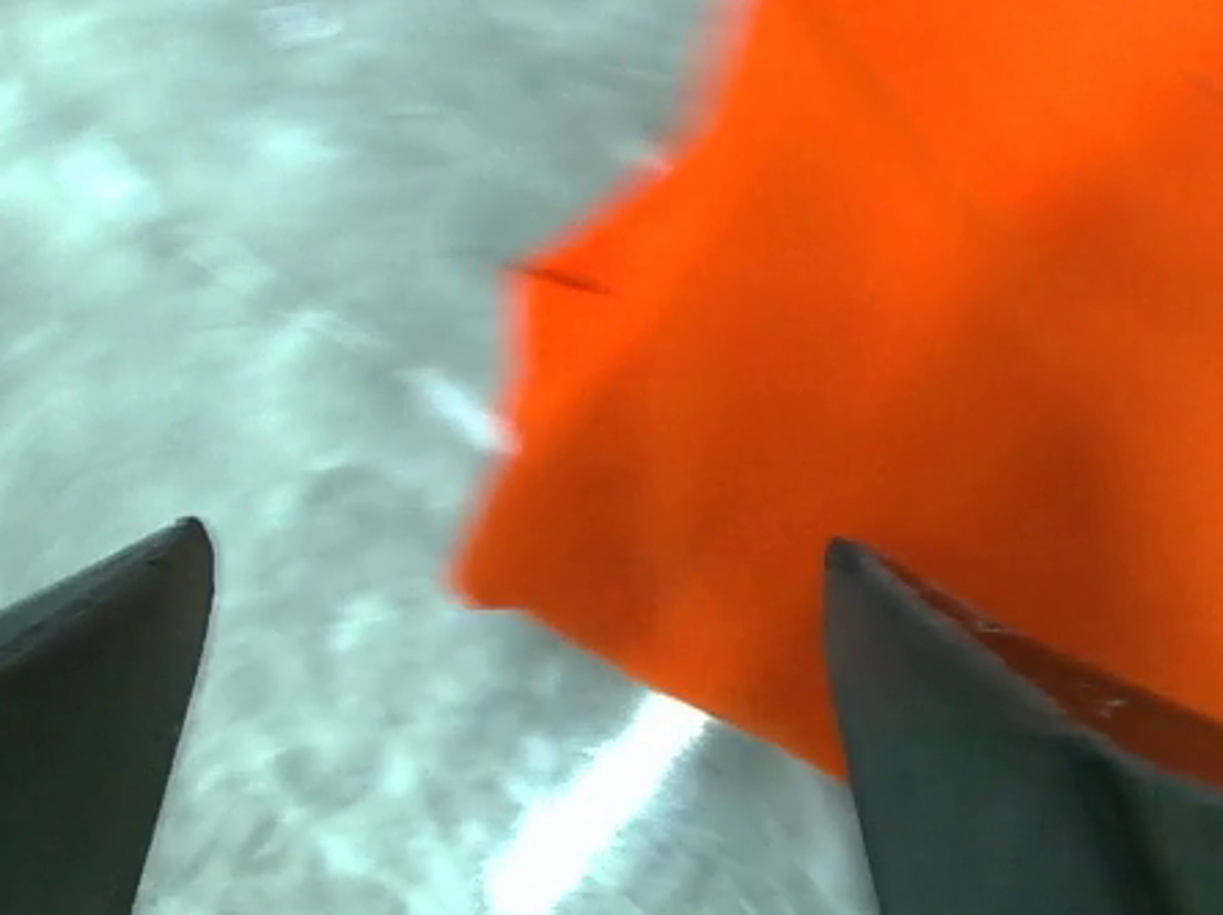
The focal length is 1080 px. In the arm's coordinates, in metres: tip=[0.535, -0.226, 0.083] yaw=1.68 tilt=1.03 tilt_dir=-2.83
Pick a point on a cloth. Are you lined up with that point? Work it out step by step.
Cloth: at (1020, 278)
Spot straight below the gripper: (609, 559)
Error right in the picture ≈ 0.070 m
Error up in the picture ≈ 0.046 m
Picture right, in the arm's axes = (cos(yaw), sin(yaw)) = (cos(1.68), sin(1.68)) = (-0.109, 0.994)
Picture up, in the arm's axes = (-sin(yaw), cos(yaw)) = (-0.994, -0.109)
Move = error right × picture right + error up × picture up = 0.070 × (-0.109, 0.994) + 0.046 × (-0.994, -0.109) = (-0.053, 0.065) m
Target = tip + move = (0.535, -0.226) + (-0.053, 0.065) = (0.482, -0.161) m
Length of the move = √((-0.053)² + 0.065²) = 0.084 m
Lined up (within 0.02 m)? 0.084 ≥ 0.02, so no
